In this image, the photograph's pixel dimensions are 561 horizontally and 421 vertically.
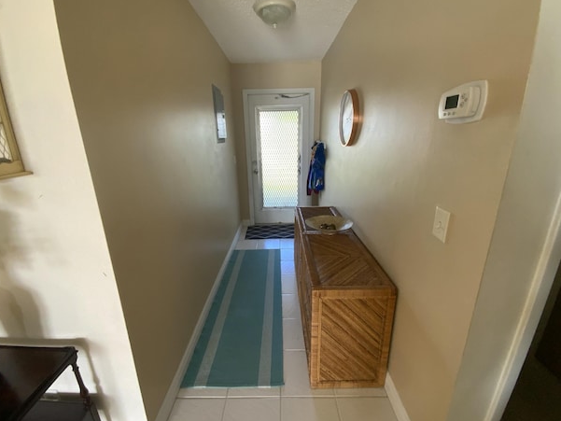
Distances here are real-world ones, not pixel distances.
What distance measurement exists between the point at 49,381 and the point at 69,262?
0.41 metres

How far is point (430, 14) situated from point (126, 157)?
1.31 m

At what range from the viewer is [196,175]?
70.8 inches

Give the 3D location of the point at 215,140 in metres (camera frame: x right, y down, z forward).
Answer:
(-0.62, -0.67, 2.33)

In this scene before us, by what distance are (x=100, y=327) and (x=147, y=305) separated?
182mm

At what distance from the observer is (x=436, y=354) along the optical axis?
3.18ft

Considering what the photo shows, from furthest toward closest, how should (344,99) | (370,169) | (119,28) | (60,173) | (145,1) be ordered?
1. (344,99)
2. (370,169)
3. (145,1)
4. (119,28)
5. (60,173)

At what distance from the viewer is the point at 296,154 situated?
3653mm

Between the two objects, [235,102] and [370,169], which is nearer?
[370,169]

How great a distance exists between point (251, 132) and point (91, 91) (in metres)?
2.81

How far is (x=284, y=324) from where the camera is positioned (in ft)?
6.30

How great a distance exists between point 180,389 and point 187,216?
1020mm

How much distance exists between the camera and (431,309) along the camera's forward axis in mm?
986

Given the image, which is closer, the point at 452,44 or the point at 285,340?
the point at 452,44

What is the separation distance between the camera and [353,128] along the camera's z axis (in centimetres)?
181

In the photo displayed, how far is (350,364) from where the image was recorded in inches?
55.4

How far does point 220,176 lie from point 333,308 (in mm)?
1778

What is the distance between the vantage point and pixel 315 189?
10.7 feet

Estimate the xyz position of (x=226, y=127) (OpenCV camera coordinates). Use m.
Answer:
(-0.63, -0.97, 2.85)

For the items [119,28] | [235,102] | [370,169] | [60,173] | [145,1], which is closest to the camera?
[60,173]

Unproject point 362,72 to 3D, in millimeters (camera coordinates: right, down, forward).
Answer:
(571, -964, 1709)

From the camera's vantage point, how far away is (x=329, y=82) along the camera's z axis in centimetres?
275

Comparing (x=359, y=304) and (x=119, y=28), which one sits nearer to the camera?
(x=119, y=28)
